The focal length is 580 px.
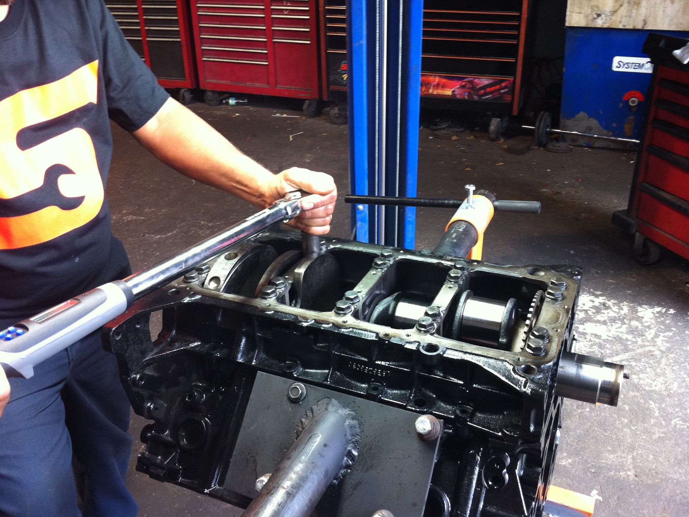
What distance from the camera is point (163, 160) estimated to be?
1387mm

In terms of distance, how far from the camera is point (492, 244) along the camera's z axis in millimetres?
3160

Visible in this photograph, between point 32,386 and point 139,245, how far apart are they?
7.64ft

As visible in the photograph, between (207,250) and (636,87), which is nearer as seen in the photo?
(207,250)

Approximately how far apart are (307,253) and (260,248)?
12 cm

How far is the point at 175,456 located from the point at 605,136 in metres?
4.01

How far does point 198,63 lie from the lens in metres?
5.70

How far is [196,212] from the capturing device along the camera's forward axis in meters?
3.72

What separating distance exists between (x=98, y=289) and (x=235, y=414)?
0.36 meters

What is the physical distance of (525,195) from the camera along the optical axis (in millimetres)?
3680

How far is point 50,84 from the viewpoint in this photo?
1072 millimetres

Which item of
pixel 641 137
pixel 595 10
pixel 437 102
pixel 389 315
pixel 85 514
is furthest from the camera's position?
pixel 437 102

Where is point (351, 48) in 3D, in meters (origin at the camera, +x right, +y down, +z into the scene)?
(0.02, -0.73, 2.03)

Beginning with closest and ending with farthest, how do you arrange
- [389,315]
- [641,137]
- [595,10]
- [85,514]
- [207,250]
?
[207,250] → [389,315] → [85,514] → [641,137] → [595,10]

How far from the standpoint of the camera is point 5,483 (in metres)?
1.02

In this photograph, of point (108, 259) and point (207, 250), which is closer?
point (207, 250)

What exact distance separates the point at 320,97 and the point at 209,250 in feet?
15.3

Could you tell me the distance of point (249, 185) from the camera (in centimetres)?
127

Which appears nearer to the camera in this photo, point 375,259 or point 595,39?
point 375,259

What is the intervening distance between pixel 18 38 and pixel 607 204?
3335 millimetres

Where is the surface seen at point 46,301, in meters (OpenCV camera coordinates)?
(-0.57, 0.08, 1.12)

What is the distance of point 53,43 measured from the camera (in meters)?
1.09

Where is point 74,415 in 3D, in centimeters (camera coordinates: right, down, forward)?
(-59, 34, 127)
